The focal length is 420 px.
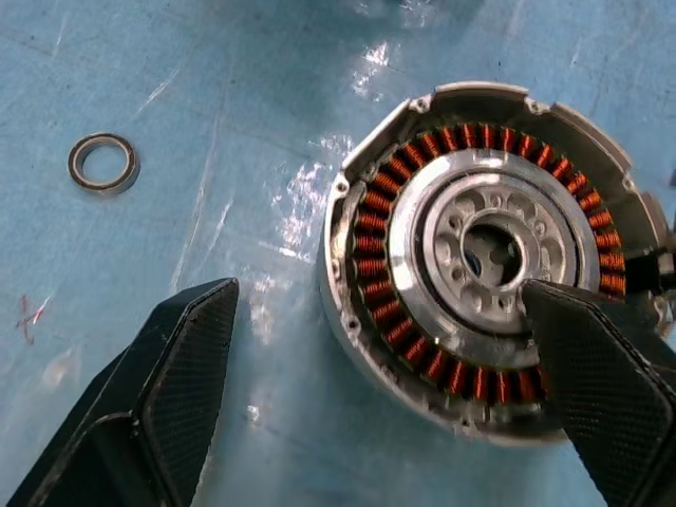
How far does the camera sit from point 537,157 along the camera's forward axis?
0.116 m

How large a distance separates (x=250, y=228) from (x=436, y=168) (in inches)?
2.20

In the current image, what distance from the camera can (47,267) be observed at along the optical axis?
0.113m

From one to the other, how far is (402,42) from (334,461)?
0.465 feet

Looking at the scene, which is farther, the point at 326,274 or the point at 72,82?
the point at 72,82

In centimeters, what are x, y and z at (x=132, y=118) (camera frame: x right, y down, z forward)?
(-6.3, -4.3, 12.8)

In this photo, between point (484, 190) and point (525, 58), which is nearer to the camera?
point (484, 190)

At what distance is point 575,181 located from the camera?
0.380 ft

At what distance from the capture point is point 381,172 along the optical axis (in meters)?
0.112

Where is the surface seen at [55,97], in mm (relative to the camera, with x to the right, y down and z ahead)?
(-85, -49, 126)

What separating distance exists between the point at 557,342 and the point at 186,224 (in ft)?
0.326

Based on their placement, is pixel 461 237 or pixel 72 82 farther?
pixel 72 82

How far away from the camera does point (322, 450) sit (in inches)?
4.41

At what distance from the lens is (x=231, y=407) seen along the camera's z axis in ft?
0.362

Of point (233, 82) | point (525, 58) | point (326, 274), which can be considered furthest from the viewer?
point (525, 58)

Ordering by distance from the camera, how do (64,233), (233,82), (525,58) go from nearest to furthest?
(64,233), (233,82), (525,58)

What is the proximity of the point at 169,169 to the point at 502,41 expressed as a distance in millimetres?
132

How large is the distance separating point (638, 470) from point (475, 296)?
4.8 cm

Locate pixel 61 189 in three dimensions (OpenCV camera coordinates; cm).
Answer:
(-7.9, -2.0, 11.9)

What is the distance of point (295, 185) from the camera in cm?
13.0

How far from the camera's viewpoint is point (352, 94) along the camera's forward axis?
0.467 ft

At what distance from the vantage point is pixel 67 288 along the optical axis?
11.2 cm

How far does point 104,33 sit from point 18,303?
0.293 ft
